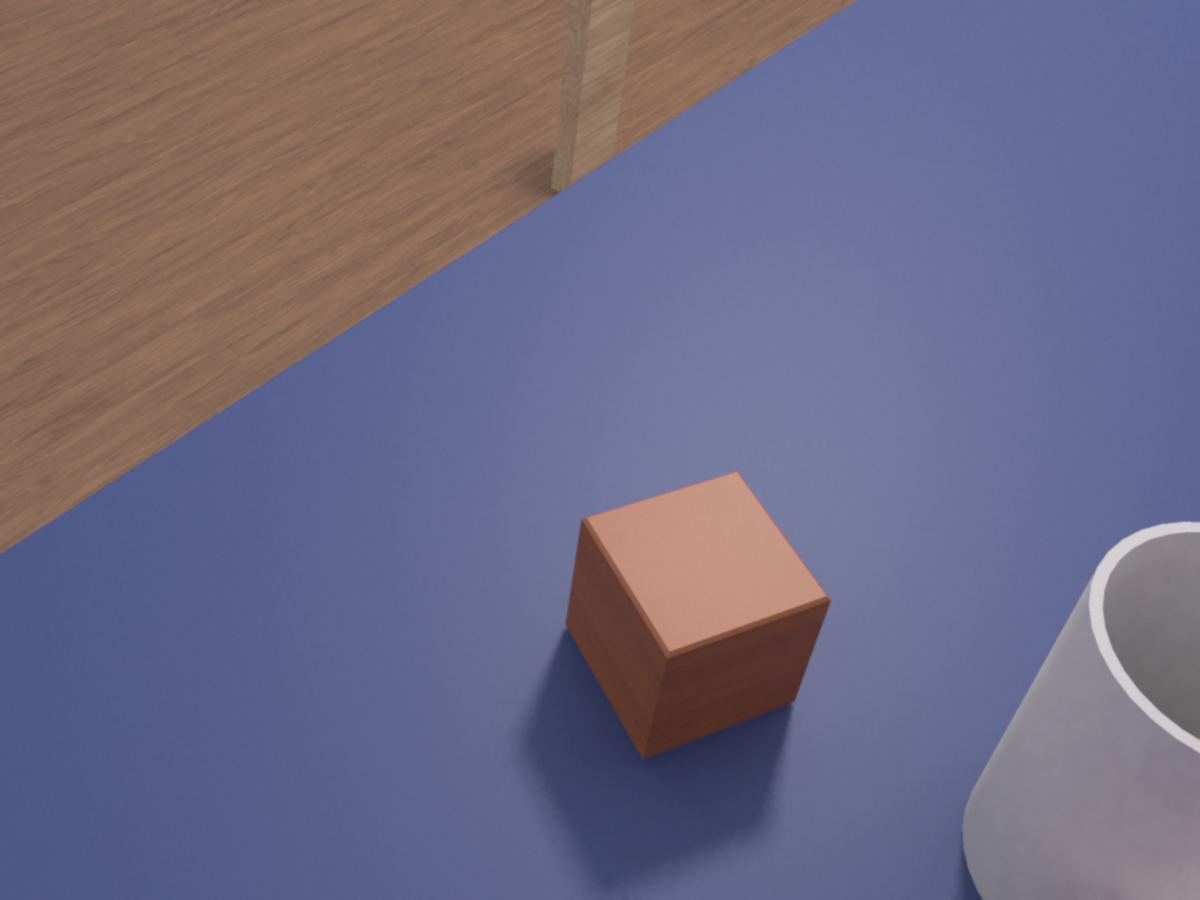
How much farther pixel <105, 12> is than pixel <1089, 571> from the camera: 177.0 cm.
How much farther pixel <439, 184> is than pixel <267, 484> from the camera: 157.4 cm.
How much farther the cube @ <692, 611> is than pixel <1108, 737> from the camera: 5.5 cm.
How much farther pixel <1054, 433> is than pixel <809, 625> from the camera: 11.9 cm.
